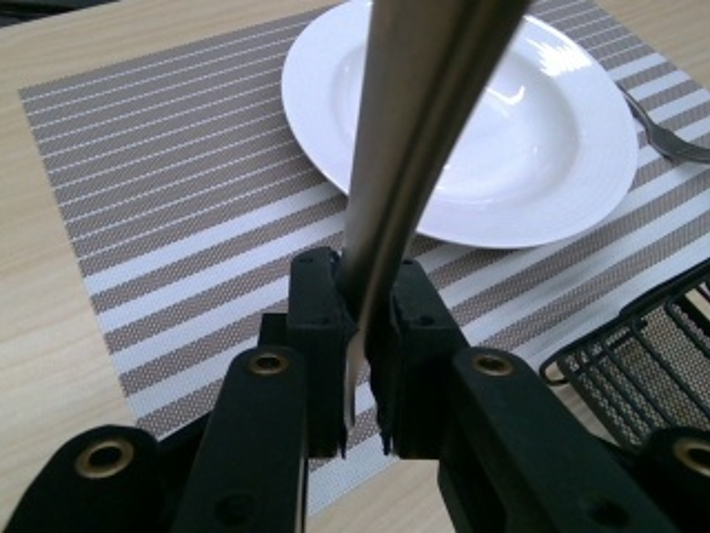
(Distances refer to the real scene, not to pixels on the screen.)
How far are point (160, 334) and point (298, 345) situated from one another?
17.4 cm

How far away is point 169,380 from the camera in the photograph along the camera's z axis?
217mm

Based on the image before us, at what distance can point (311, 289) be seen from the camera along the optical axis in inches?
3.47

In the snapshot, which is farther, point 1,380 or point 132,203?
point 132,203

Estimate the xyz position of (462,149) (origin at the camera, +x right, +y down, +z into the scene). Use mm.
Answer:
(67, -73, 309)

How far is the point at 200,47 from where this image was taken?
0.33 m

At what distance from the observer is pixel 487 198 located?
0.29 meters

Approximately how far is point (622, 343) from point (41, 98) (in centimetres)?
36.2

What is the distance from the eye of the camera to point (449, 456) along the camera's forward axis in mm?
80

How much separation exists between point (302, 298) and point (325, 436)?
24 millimetres

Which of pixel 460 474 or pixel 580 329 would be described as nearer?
pixel 460 474

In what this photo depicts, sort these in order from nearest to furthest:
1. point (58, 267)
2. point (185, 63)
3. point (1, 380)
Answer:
point (1, 380) → point (58, 267) → point (185, 63)

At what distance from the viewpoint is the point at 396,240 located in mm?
74

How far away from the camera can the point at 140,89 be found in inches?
11.91

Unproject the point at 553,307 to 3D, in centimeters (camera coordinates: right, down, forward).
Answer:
(10.7, 2.2, 27.1)

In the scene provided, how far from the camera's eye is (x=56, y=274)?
0.23 m

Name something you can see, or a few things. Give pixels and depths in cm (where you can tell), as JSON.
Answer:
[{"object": "knife", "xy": [409, 134]}, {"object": "white plate", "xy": [533, 167], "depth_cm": 30.4}]

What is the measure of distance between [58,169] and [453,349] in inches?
10.63
